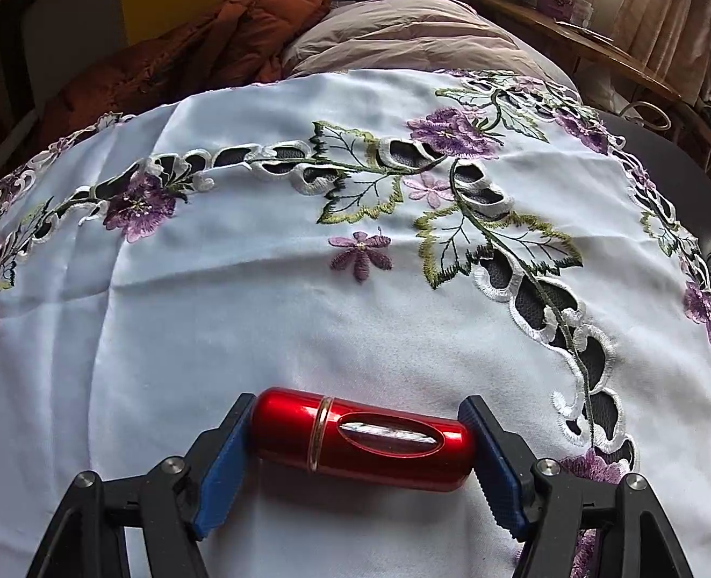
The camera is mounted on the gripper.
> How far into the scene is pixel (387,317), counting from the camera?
Its depth is about 5.3 inches.
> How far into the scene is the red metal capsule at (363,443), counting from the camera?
Its depth is about 3.6 inches.
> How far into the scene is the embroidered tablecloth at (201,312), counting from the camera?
Its depth is about 5.3 inches.
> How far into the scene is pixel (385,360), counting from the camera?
Its depth is about 4.9 inches.
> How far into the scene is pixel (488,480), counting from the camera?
Its depth is about 3.1 inches.
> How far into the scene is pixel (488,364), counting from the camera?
Its depth is about 4.9 inches.
